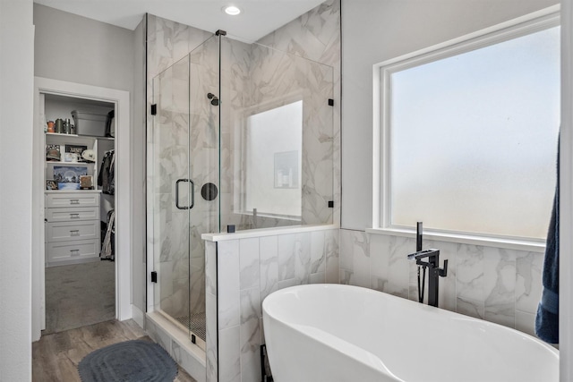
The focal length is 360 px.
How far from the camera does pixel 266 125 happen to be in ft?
8.04

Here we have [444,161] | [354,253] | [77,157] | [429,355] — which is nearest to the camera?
[429,355]

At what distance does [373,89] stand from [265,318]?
161cm

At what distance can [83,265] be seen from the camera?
17.7 ft

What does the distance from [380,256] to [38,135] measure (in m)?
2.82

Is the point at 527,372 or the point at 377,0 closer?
the point at 527,372

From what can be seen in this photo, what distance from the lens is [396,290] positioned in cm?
224

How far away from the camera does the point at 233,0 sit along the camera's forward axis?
2.76m

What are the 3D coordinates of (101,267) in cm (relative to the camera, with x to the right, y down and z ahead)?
(-274, 113, 530)

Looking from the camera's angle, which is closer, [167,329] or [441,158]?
[441,158]

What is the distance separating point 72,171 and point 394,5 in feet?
17.4

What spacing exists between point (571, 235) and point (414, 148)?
6.51 ft

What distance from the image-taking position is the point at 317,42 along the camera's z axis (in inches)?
112

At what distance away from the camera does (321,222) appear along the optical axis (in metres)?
2.67

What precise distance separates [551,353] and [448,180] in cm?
101

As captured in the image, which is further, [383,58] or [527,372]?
[383,58]

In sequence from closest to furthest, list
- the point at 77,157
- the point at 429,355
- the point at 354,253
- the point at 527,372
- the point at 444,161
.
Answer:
the point at 527,372, the point at 429,355, the point at 444,161, the point at 354,253, the point at 77,157

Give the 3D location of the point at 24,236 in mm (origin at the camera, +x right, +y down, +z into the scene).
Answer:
(-1351, 236, 1844)

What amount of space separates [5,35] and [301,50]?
1992 millimetres

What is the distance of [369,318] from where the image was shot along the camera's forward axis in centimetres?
206

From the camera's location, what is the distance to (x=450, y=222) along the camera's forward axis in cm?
209

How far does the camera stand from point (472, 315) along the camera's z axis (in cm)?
191

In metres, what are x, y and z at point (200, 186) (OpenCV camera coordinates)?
(-0.59, -0.03, 2.46)
